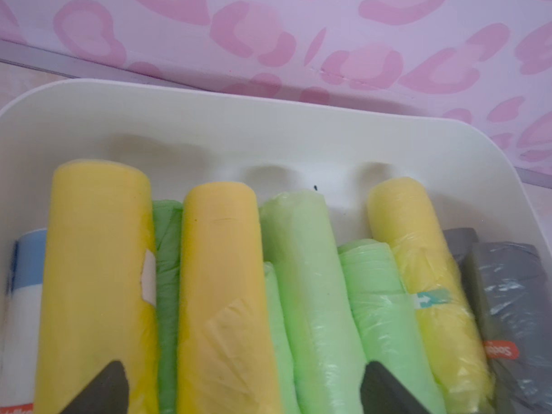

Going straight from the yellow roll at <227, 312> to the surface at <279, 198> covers 0.09 m.
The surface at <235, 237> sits 0.16 m from the camera.
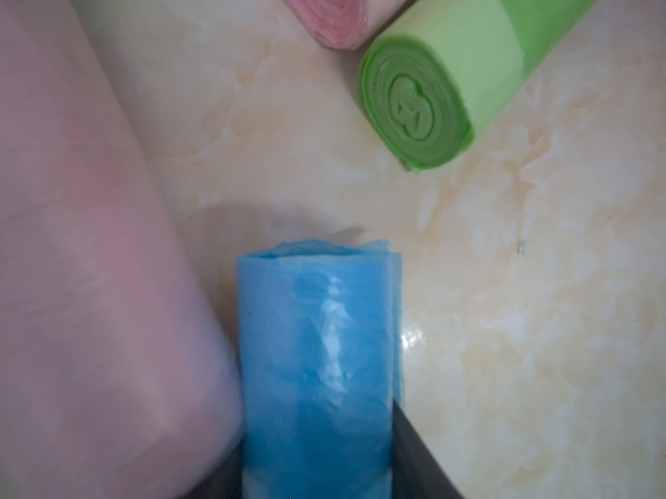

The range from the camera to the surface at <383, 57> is 0.09 m.
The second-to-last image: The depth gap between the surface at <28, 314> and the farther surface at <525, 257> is 0.08 m.
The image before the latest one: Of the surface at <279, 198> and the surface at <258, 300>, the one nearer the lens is the surface at <258, 300>.
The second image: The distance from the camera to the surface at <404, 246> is 0.12 m.
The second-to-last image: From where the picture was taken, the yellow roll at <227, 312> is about 0.14 m away.
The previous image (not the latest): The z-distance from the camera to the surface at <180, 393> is 0.13 m.
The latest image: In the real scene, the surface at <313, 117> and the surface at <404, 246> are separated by 0.06 m, point to point.
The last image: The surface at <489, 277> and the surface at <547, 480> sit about 0.09 m from each other.
